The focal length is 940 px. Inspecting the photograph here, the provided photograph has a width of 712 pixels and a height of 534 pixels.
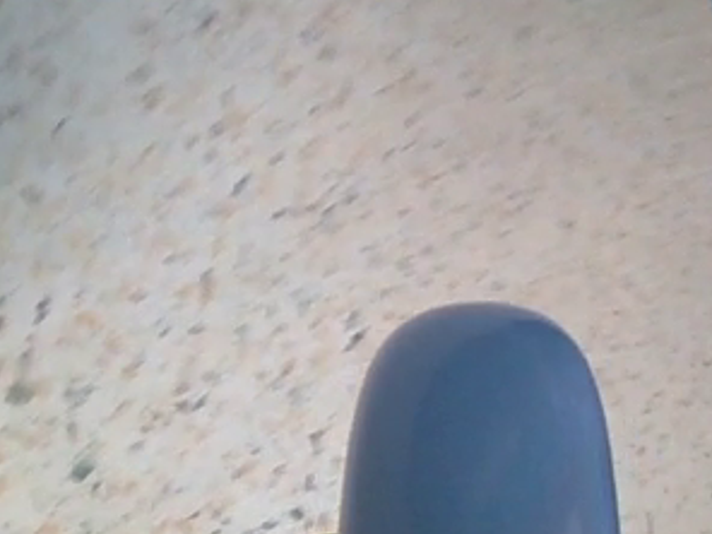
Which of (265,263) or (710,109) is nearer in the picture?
(265,263)

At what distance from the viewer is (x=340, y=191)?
0.23 m

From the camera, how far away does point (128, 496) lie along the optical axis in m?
0.17

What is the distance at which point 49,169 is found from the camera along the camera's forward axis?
172 millimetres

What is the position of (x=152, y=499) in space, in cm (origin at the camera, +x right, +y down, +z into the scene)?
(-3.6, 4.2, 17.7)

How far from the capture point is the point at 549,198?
0.974 feet

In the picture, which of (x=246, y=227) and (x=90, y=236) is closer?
(x=90, y=236)

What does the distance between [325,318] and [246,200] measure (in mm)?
33

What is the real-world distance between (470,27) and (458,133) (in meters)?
0.04

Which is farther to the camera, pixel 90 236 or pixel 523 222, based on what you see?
pixel 523 222

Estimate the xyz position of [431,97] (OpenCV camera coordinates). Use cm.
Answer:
(2.1, -4.7, 25.8)

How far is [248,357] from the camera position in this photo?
0.20 metres

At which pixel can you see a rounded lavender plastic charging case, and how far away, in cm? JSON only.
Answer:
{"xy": [477, 496], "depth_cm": 6.2}

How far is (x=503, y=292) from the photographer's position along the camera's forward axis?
26.9 cm

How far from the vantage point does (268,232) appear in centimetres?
20.7

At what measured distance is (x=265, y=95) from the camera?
21.4 centimetres

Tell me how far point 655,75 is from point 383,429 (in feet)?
1.12
